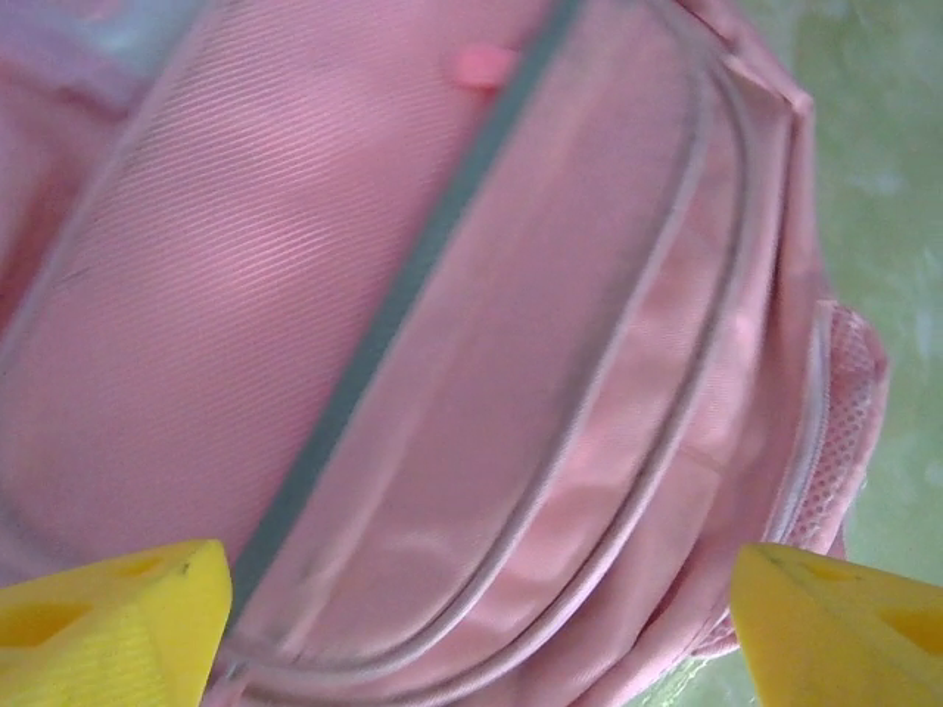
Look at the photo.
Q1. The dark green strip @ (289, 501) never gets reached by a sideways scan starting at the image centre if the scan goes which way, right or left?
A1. Right

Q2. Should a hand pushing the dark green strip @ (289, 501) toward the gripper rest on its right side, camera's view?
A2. No

